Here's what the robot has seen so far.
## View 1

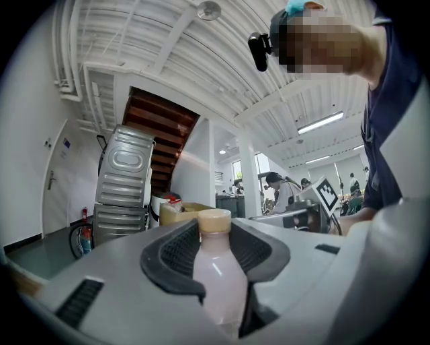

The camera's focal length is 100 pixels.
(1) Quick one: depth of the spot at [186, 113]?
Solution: approximately 1.66 m
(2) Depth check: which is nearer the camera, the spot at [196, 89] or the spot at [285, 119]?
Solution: the spot at [196, 89]
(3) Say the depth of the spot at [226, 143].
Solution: approximately 2.74 m
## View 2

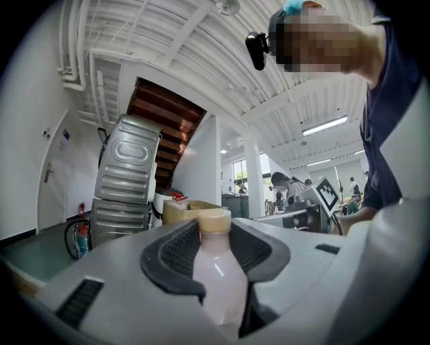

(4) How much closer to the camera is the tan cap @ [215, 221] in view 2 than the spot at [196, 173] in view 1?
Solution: 1.58 m
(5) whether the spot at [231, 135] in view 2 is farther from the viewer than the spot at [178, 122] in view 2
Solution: yes
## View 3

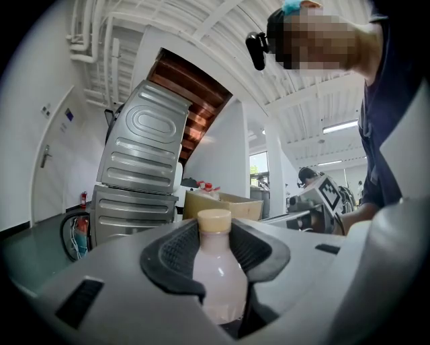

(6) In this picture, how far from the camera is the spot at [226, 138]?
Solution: approximately 1.53 m
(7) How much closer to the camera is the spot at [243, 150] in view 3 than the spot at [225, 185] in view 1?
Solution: 2.66 m
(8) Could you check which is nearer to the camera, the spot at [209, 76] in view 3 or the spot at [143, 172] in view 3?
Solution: the spot at [143, 172] in view 3
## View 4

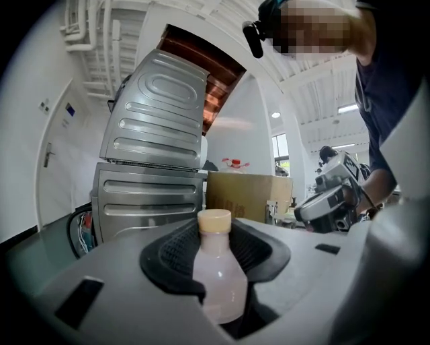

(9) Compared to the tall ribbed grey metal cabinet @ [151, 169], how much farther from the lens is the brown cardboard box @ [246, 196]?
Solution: approximately 0.16 m
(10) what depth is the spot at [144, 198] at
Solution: approximately 0.37 m
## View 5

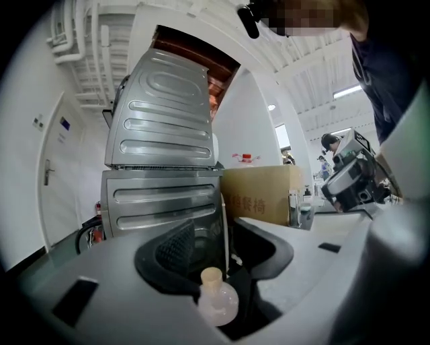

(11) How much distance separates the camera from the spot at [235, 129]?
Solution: approximately 1.41 m
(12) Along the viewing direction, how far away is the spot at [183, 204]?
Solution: approximately 0.39 m
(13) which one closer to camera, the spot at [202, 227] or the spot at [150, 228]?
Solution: the spot at [150, 228]
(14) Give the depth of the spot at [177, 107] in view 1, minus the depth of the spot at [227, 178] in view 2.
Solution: -2.37 m
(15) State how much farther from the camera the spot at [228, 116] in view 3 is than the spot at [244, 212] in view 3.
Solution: approximately 0.91 m
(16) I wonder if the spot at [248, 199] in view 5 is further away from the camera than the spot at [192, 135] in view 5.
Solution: yes
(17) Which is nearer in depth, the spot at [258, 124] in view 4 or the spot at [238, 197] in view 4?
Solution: the spot at [238, 197] in view 4
